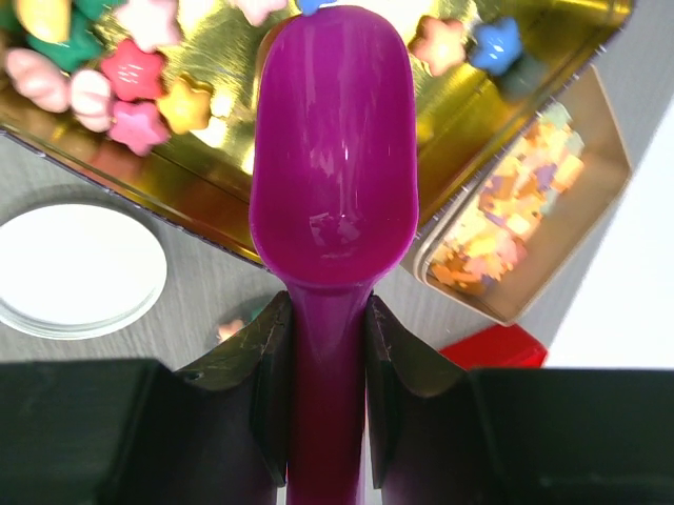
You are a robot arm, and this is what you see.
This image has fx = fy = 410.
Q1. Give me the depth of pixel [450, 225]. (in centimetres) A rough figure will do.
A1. Approx. 28cm

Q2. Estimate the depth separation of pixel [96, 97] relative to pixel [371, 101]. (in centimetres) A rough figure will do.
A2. Approx. 4cm

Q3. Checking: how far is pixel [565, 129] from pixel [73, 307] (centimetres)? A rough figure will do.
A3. Approx. 40cm

